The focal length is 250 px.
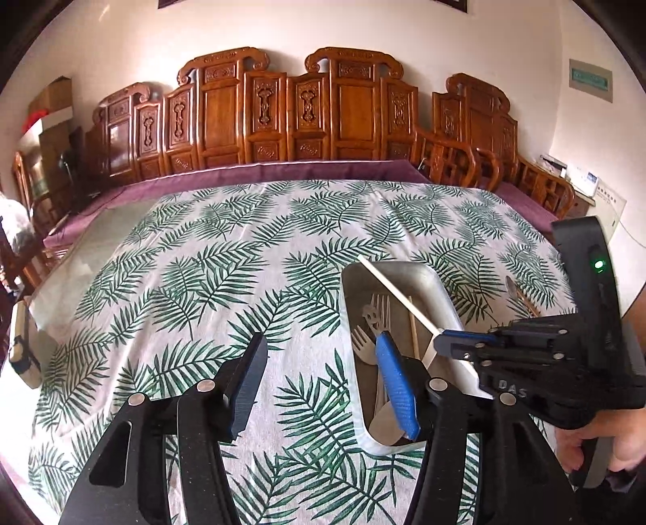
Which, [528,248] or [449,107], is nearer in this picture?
[528,248]

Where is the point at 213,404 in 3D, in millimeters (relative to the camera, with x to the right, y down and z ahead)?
(-37, 45, 71)

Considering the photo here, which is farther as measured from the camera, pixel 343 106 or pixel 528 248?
pixel 343 106

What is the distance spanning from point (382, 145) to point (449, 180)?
0.45 m

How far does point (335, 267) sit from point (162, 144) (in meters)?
1.33

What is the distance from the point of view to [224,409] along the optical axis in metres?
0.07

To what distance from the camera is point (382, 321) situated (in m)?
0.28

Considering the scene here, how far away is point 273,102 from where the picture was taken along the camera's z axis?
101.7cm

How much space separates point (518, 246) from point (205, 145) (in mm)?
1396

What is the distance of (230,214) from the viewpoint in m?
0.49

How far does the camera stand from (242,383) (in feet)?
0.28

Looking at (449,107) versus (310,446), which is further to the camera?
(449,107)

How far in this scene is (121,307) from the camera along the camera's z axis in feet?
0.96

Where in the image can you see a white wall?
(120, 36)

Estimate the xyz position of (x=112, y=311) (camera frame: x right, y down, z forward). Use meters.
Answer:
(-0.329, 0.057, 0.283)

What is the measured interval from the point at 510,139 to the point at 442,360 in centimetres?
172.8

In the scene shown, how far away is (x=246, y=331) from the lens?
28.0 centimetres

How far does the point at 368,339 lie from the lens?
0.853 feet
